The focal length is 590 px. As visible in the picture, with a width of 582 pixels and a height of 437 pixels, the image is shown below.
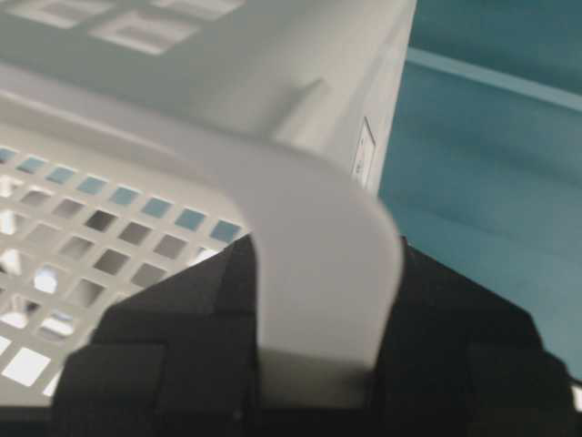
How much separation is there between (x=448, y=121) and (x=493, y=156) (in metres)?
0.053

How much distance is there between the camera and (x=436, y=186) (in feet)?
1.904

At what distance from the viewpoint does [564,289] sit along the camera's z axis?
579mm

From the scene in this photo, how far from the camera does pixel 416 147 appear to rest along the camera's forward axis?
571 mm

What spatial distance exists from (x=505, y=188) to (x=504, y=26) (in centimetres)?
14.6

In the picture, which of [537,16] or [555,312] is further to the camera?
[555,312]

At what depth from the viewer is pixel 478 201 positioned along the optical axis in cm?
57.1

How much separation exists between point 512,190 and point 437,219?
0.076 meters

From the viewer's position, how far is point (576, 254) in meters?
0.559

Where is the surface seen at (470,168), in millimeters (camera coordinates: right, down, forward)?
(175, -58, 563)

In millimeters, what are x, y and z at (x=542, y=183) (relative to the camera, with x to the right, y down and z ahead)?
(236, -43, 545)

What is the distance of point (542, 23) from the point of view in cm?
49.1

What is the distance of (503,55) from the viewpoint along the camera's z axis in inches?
20.16

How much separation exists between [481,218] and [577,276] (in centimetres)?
10.6

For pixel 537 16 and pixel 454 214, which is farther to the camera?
pixel 454 214

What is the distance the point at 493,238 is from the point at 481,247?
15 millimetres

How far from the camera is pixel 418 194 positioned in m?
0.590

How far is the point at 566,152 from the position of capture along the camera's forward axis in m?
0.527

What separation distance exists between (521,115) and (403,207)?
0.142 m

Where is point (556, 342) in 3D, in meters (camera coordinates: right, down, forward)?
(0.278, 0.116, 0.609)
